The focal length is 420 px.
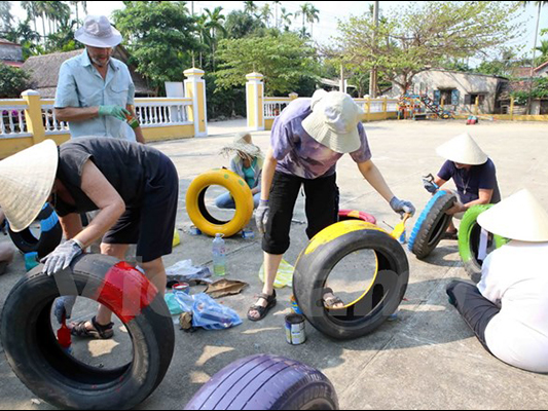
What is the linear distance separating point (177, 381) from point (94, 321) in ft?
2.59

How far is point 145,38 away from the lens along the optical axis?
2844 cm

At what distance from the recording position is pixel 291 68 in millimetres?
29941

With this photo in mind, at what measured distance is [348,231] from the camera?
2.57 metres

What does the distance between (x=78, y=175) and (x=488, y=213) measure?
87.1 inches

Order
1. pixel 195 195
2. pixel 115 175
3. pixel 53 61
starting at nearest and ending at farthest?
1. pixel 115 175
2. pixel 195 195
3. pixel 53 61

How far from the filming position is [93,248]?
3.45 meters

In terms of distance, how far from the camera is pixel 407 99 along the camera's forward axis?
27033 mm

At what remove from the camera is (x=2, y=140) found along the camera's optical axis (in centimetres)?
1039

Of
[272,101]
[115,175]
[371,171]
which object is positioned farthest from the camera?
[272,101]

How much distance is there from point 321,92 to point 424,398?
1.84 m

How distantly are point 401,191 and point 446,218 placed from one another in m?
3.14

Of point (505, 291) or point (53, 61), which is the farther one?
point (53, 61)

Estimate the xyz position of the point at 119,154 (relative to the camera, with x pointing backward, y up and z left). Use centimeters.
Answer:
(-238, 28, 86)

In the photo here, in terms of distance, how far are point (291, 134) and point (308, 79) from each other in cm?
3279

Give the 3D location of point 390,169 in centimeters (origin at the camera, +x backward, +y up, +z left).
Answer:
(-935, 81, -257)

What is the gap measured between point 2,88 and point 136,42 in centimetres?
875

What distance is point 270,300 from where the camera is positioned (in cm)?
318

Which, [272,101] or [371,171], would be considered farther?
[272,101]

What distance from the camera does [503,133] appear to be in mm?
17195

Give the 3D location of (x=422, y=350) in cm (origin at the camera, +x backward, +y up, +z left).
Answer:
(-260, -89, -91)

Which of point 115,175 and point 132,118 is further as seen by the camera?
point 132,118

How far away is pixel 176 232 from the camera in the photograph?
466 cm
